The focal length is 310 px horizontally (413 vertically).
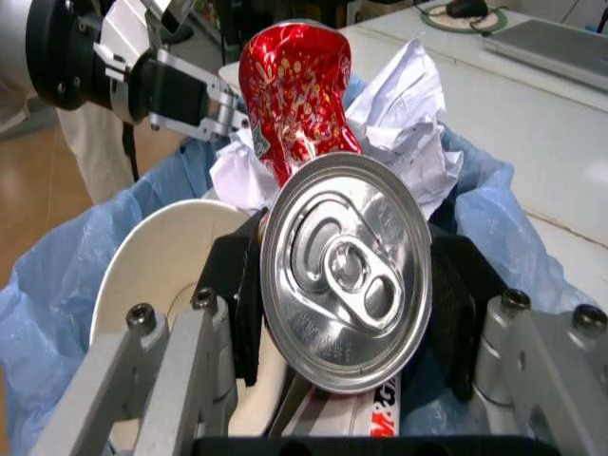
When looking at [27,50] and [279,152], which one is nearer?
[279,152]

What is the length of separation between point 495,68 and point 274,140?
65.6 centimetres

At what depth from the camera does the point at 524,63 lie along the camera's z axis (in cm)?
61.7

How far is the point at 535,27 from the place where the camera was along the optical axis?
0.693 metres

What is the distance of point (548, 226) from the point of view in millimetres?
346

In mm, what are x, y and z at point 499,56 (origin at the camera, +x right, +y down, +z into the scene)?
(426, -280, 649)

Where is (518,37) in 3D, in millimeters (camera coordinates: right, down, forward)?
(474, -315, 658)

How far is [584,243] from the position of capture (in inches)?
12.89

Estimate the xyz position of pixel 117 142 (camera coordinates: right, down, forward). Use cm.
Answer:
(-67.8, -24.8, 112.9)

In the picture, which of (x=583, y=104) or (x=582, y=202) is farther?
(x=583, y=104)

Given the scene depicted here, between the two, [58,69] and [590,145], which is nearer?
[58,69]

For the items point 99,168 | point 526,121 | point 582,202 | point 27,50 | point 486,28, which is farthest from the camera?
point 99,168

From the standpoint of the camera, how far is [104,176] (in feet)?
3.767

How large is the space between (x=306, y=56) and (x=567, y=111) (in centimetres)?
57.3

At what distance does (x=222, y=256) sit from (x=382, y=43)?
73.8 centimetres

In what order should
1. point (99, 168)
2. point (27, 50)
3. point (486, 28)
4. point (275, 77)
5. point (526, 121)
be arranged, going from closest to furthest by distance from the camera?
point (275, 77), point (27, 50), point (526, 121), point (486, 28), point (99, 168)

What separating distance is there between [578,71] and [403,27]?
391 mm

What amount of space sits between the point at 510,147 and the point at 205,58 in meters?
3.029

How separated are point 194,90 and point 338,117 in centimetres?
15.7

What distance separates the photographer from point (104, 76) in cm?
24.4

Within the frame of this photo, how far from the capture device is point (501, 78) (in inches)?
23.02

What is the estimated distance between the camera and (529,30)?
2.246 feet

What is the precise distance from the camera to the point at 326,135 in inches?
5.56
